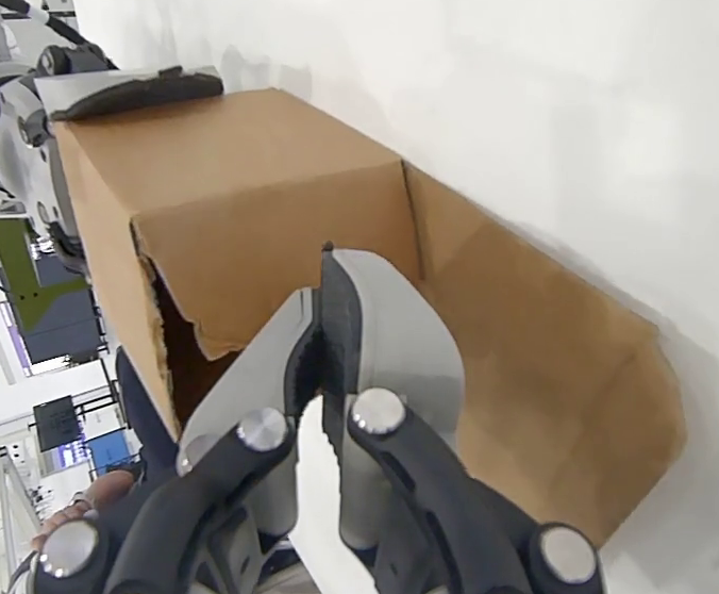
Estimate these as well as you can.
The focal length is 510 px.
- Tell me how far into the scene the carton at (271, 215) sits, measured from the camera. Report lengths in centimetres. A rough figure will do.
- approx. 13 cm
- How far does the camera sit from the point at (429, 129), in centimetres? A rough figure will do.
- approx. 14 cm
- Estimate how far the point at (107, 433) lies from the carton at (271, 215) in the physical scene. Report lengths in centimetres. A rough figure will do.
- approx. 579 cm
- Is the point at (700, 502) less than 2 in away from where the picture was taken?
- nope
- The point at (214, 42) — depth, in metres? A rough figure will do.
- approx. 0.23 m
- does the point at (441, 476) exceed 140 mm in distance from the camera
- nope
